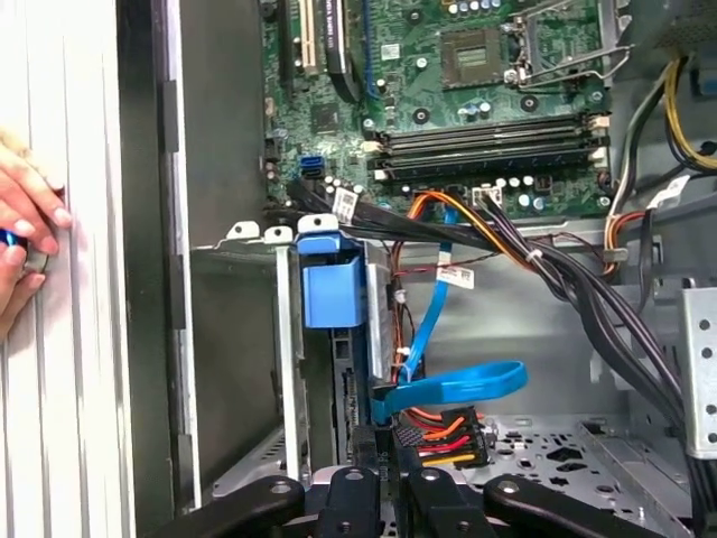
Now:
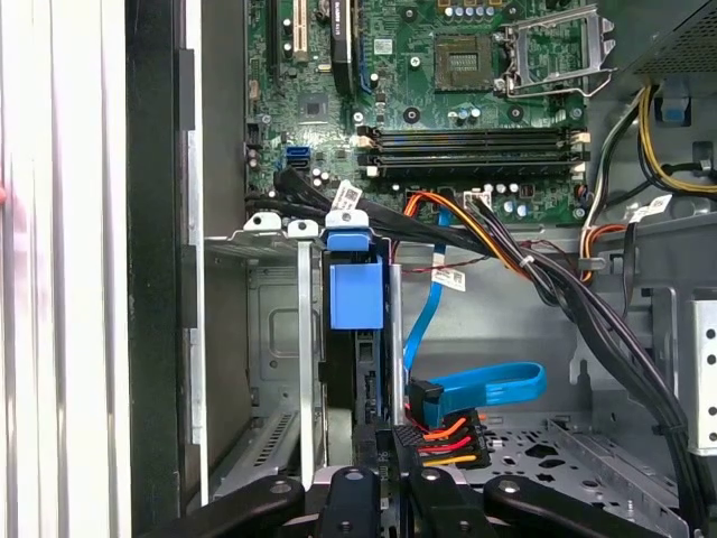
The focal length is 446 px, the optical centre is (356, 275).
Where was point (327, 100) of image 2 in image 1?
[338, 109]
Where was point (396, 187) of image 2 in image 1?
[405, 189]
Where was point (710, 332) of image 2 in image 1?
[704, 323]
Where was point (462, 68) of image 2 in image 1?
[470, 64]
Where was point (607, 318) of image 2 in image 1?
[618, 313]
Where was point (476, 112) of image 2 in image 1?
[486, 106]
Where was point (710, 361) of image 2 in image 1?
[706, 355]
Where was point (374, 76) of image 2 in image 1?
[381, 82]
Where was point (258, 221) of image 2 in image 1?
[239, 230]
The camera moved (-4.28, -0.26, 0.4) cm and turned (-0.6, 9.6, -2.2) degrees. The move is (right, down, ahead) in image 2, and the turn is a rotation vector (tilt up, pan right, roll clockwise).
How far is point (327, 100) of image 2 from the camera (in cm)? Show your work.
In image 1: (338, 109)
Lens distortion: small
Corrected for the turn = (338, 109) rotated by (0.6, -9.6, 2.2) degrees = (268, 98)
Parallax in x = 268 − 327 = -59 px
Pixels from centre = 268 − 356 = -88 px
Depth = (focal length × move right − pixels from centre × move ahead) / parallax = (446 × (-4.28) − (-88) × 0.4) / (-59) = (-1908.88 − (-35.2)) / (-59) = -1873.68 / (-59) = 31.8 cm
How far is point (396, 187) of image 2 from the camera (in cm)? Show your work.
In image 1: (405, 189)
Lens distortion: small
Corrected for the turn = (405, 189) rotated by (0.6, -9.6, 2.2) degrees = (333, 185)
Parallax in x = 333 − 396 = -63 px
Pixels from centre = 333 − 356 = -23 px
Depth = (focal length × move right − pixels from centre × move ahead) / parallax = (446 × (-4.28) − (-23) × 0.4) / (-63) = (-1908.88 − (-9.2)) / (-63) = -1899.68 / (-63) = 30.2 cm
